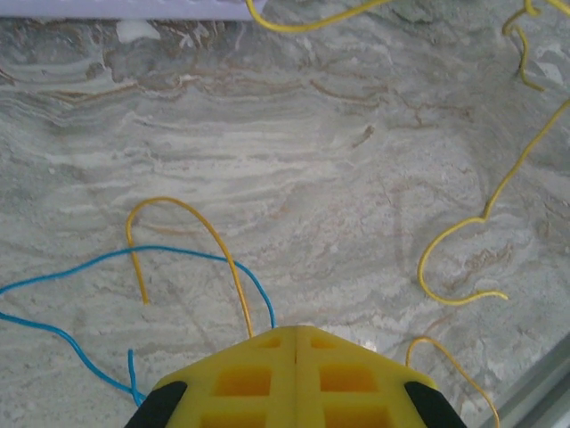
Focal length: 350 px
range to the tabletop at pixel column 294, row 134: 21.2 cm
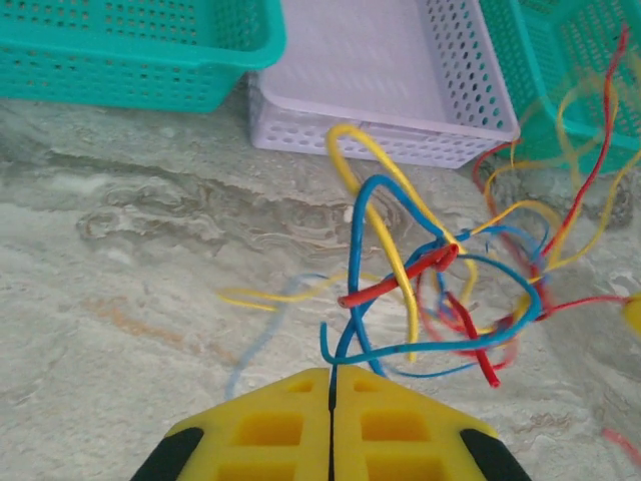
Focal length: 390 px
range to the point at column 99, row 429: 24.7 cm
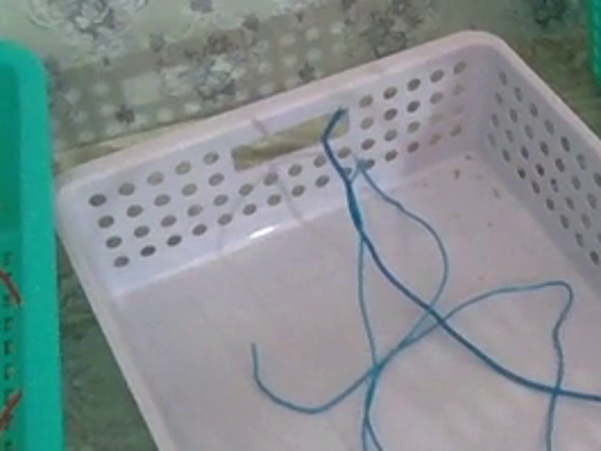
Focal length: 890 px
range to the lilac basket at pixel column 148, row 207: 46.1 cm
